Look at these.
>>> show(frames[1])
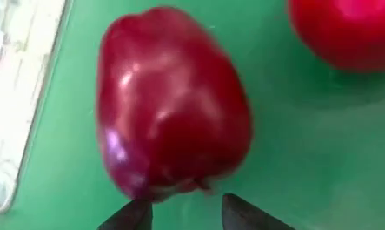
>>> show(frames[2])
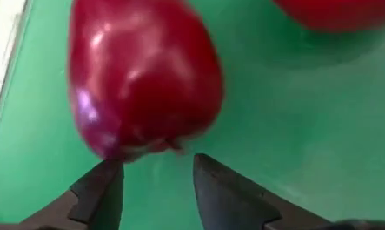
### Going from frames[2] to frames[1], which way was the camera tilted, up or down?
up

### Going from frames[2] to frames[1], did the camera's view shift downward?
no

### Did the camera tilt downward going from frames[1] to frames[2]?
yes

